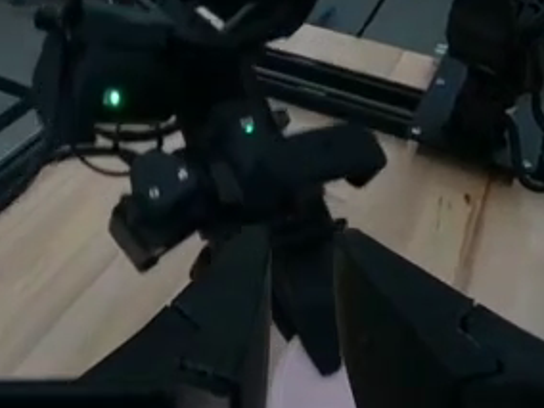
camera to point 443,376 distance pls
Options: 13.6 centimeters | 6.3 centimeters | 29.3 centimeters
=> 6.3 centimeters
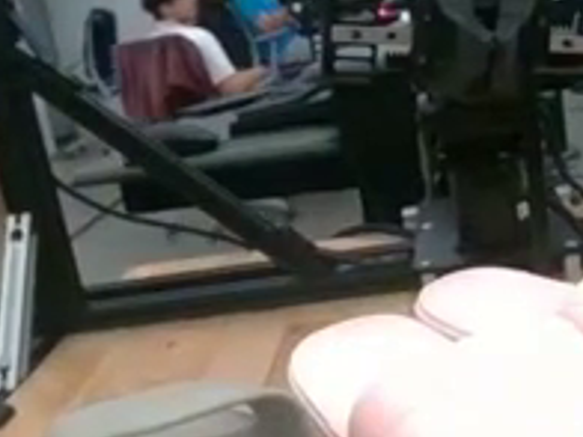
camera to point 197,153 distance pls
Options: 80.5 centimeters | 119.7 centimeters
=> 119.7 centimeters
